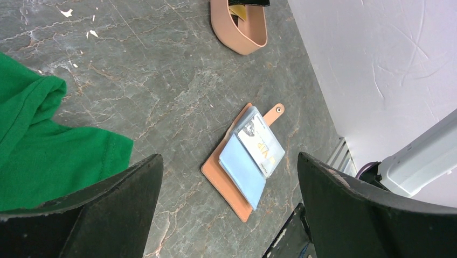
What's the distance between the gripper's fingertips and the card holder at (213, 171)? Measure in centimetres. Round it. Return JSON. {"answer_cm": 15}
Side offset from my fingertips to the pale silver credit card at (256, 136)? Measure in centimetres. Round it. Return JSON. Count right as positive. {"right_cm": 4}
The pale silver credit card at (256, 136) — how far ahead of the fingertips along the approach axis? Measure in centimetres. Round it. Return JSON. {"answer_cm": 13}
